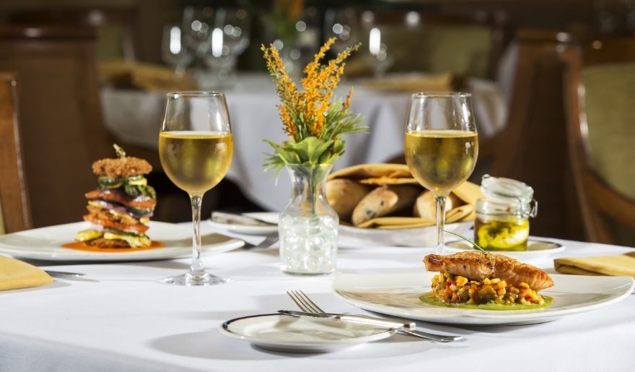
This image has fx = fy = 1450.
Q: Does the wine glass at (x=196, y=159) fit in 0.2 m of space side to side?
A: yes
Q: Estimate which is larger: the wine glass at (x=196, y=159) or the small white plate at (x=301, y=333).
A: the wine glass
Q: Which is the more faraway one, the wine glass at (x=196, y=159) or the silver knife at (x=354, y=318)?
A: the wine glass
